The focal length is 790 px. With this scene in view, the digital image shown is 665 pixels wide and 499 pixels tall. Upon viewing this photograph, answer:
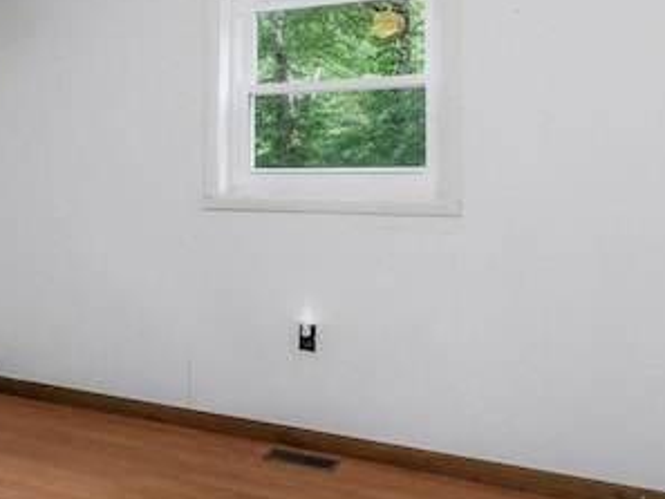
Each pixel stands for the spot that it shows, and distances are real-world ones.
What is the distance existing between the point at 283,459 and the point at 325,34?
186 cm

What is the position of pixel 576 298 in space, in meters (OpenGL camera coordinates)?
(0.87, -0.17, -3.16)

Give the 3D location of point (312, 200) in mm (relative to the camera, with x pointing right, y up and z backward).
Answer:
(-96, 217, -3484)

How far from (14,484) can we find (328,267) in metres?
1.56

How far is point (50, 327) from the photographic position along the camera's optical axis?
13.2 feet

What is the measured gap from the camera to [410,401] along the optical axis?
3.42m

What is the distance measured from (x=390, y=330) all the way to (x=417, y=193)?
58 centimetres

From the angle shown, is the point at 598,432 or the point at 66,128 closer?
the point at 598,432

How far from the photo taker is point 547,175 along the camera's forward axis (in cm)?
315

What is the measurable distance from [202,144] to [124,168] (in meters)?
0.46

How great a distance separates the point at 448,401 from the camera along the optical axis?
336cm

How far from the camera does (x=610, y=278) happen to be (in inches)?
122

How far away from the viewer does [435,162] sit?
3.37m

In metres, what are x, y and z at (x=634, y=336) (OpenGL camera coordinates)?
(1.04, -0.30, -3.10)

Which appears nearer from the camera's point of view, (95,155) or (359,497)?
(359,497)

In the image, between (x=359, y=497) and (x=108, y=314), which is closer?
(x=359, y=497)

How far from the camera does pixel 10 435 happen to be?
3523mm

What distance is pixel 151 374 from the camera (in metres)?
3.83

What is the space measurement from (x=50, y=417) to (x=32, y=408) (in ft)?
0.61

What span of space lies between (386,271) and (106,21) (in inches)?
72.9

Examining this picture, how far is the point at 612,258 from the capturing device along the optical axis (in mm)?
3099
